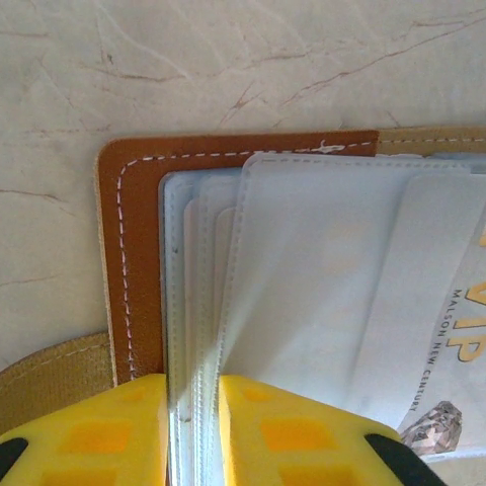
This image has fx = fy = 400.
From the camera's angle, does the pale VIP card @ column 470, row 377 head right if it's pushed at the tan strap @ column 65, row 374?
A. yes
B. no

B

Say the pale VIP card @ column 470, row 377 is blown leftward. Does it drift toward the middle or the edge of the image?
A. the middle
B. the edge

A

